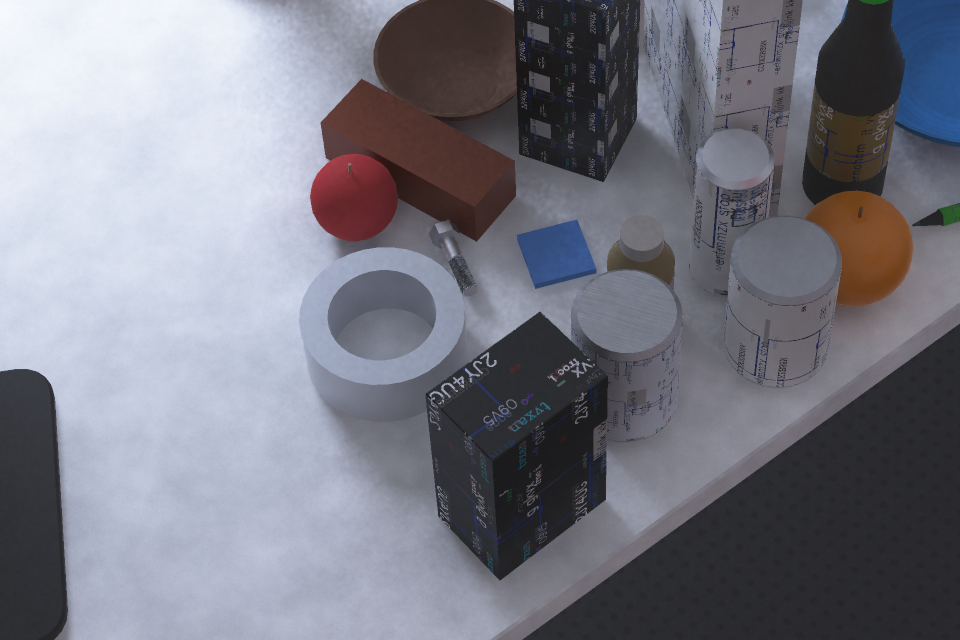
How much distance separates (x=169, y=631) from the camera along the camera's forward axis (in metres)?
1.519

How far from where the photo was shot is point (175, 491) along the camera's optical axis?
1.578 metres

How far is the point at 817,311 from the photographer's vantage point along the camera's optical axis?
153.3 cm

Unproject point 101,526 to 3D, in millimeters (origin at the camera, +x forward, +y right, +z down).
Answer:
(1565, -258, 141)

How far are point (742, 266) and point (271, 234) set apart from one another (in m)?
0.370

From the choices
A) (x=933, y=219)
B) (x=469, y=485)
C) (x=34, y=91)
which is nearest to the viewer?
(x=469, y=485)

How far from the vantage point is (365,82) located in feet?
5.644

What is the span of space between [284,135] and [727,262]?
1.197 ft

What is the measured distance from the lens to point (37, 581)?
153.2 centimetres

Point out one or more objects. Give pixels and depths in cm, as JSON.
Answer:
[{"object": "bolt", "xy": [453, 254], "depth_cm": 166.3}, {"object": "bowl", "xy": [449, 57], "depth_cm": 178.2}]

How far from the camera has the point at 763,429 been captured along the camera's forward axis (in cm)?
158.8

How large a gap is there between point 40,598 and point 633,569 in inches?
40.05

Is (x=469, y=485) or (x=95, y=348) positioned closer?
(x=469, y=485)

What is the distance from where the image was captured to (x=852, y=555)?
2431 mm

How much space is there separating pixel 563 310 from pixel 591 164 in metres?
0.122

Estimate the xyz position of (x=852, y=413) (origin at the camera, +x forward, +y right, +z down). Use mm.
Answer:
(2529, 411, 103)

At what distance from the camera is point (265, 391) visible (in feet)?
5.318

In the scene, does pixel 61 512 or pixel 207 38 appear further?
pixel 207 38
